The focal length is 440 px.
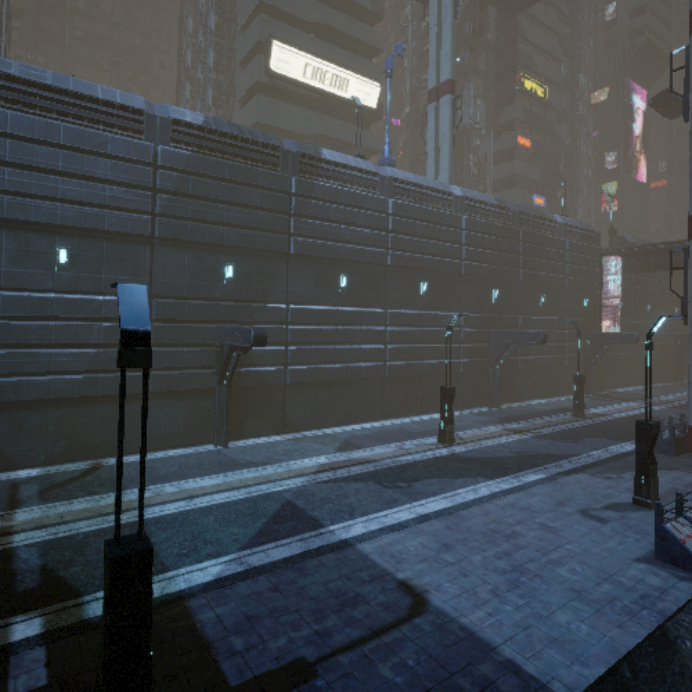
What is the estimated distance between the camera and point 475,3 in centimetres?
4338

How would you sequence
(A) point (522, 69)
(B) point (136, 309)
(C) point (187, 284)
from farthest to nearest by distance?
(A) point (522, 69)
(C) point (187, 284)
(B) point (136, 309)

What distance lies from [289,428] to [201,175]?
11.8 metres

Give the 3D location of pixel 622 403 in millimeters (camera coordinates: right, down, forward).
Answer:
(19225, 3852, 32465)

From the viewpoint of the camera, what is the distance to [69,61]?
150 feet

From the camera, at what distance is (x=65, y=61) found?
149 feet

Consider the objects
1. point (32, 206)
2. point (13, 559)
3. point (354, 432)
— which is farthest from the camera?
point (354, 432)

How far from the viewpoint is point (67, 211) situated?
14685 millimetres

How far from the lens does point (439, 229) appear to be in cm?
2574

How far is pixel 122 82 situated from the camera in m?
48.9

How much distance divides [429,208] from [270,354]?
1293 centimetres

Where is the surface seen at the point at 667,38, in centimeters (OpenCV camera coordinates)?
(4699, -4529, 6367)

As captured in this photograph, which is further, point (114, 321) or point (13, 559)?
point (114, 321)

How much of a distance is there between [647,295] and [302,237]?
123ft

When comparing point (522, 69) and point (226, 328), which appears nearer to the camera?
point (226, 328)

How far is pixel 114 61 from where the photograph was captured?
155 feet

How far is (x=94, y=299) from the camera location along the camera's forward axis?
1544cm

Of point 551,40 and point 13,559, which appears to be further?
point 551,40

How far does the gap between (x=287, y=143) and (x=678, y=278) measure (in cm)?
4557

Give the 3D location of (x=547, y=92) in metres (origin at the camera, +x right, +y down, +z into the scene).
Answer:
(22.31, -28.41, 48.25)

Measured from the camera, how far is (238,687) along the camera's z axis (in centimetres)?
666

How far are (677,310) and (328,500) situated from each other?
4918 cm

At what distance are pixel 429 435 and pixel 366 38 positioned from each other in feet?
111
